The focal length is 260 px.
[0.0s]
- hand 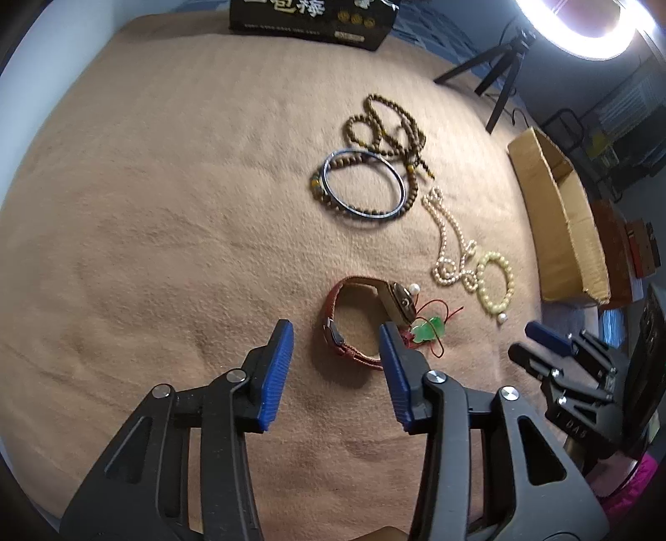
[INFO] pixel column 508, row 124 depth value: 362mm
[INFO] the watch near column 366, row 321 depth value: 169mm
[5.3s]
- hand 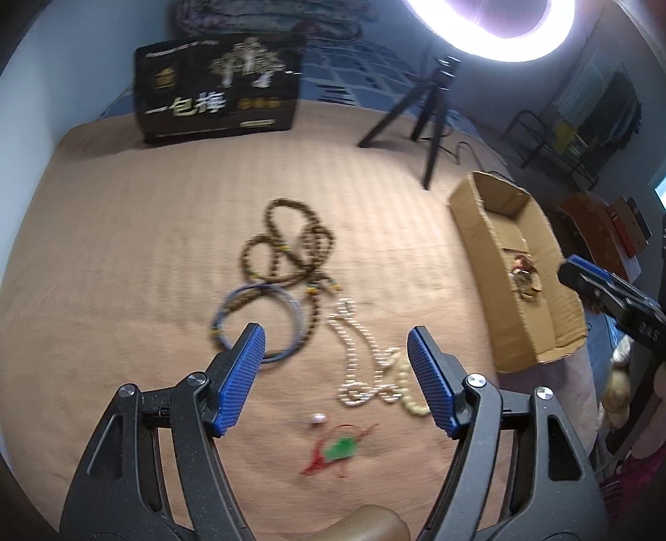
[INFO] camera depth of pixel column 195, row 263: 215mm
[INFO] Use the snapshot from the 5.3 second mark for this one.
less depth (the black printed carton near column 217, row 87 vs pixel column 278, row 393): pixel column 278, row 393
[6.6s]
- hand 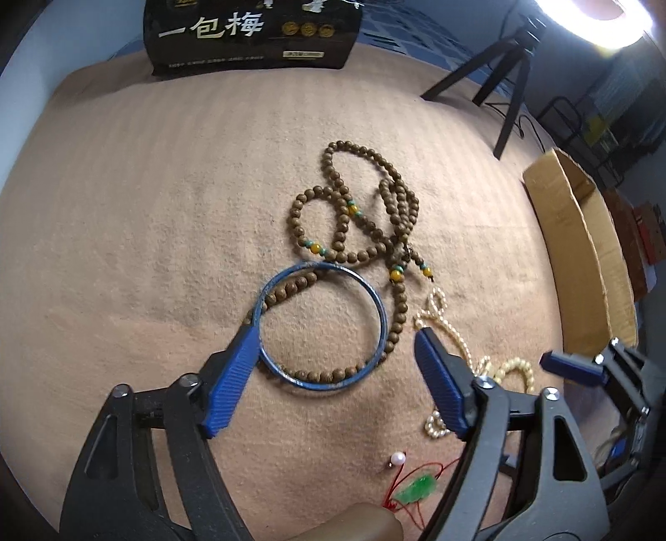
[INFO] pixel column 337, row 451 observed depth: 110mm
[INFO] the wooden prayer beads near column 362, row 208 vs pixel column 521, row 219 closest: the wooden prayer beads near column 362, row 208
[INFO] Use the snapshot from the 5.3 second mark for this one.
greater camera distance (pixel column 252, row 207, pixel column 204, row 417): pixel column 252, row 207
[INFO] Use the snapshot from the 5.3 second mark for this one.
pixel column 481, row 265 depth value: 266mm
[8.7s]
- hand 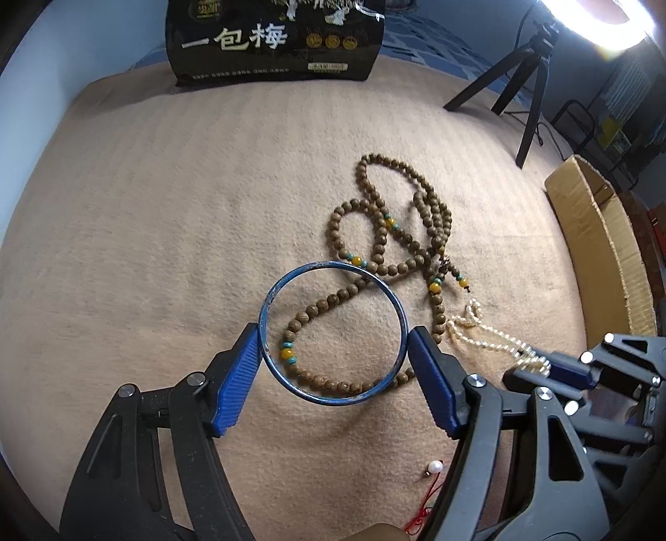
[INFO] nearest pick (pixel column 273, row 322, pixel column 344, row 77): pixel column 273, row 322
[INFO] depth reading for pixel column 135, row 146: 165mm
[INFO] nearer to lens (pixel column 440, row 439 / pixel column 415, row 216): pixel column 440, row 439
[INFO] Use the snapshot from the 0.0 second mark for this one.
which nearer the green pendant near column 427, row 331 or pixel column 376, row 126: the green pendant near column 427, row 331
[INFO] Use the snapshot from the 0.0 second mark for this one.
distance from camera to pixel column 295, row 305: 159mm
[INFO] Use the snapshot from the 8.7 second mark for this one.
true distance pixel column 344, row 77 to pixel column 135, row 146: 240mm
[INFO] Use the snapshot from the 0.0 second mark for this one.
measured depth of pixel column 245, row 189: 172mm
